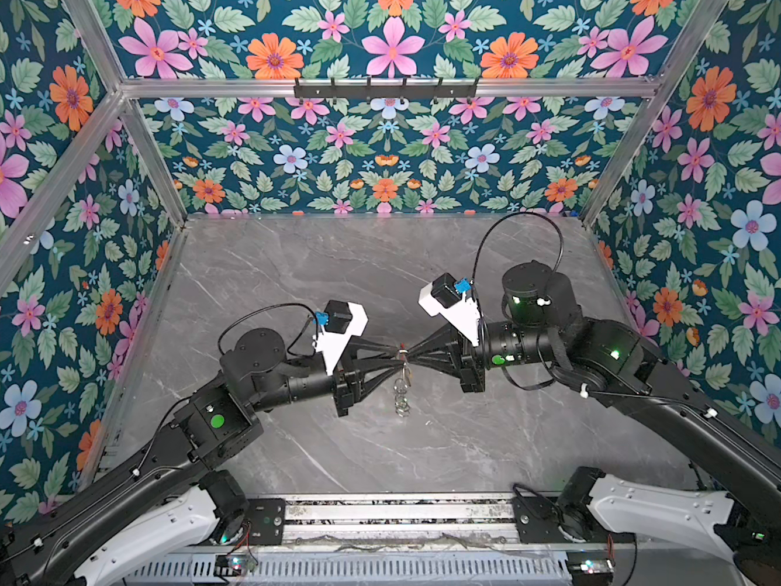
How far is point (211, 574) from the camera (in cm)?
71.6
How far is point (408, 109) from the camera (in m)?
1.014
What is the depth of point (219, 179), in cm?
116.6
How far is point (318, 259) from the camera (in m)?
1.137
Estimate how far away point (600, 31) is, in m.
0.876
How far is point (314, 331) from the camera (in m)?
0.522
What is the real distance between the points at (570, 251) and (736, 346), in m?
0.428
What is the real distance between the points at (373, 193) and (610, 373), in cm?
85.2
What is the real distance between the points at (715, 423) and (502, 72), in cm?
77.3
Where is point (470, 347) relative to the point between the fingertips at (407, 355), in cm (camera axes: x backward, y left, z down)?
7.8, -6.9, -2.8
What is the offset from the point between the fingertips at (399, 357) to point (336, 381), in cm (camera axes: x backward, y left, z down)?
7.1, 8.3, 1.2
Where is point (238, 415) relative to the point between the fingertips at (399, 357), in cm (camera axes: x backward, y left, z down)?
8.0, 20.1, 5.1
